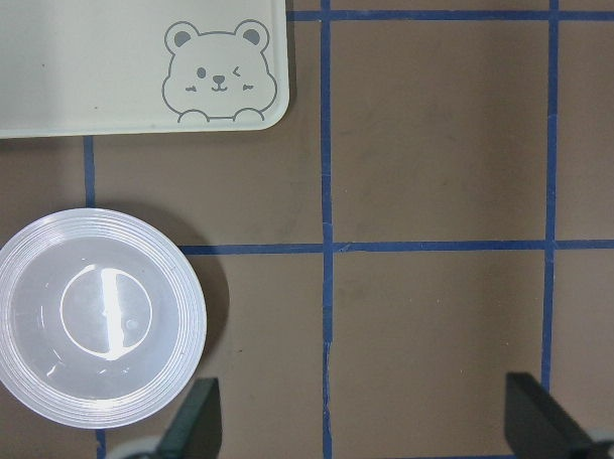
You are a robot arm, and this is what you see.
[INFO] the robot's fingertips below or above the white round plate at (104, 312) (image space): Below
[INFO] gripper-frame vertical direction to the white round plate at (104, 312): Down
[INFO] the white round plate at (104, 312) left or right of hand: Left
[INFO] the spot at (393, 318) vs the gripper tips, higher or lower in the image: Higher
